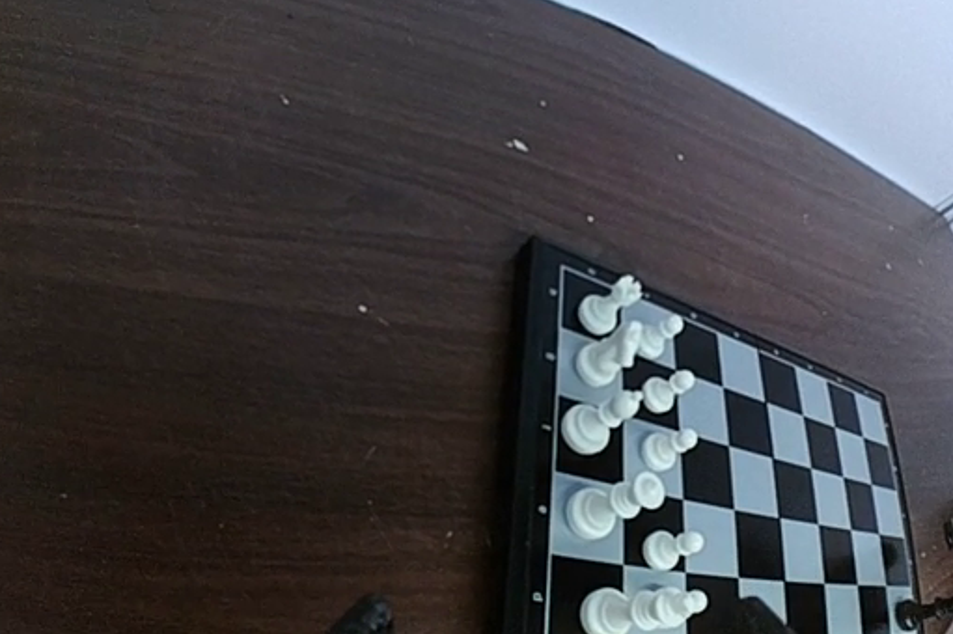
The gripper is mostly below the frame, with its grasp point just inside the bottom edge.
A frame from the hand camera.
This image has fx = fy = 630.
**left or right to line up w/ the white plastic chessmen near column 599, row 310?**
right

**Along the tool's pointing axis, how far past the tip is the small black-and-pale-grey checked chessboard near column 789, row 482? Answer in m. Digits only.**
0.170

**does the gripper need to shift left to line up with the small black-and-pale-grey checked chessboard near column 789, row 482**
nope

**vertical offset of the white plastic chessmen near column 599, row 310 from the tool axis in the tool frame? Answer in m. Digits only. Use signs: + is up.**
-0.026

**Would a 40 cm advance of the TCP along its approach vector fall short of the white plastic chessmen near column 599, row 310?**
nope

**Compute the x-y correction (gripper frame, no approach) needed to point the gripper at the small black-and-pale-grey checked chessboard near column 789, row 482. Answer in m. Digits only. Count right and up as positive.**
0.116, -0.116

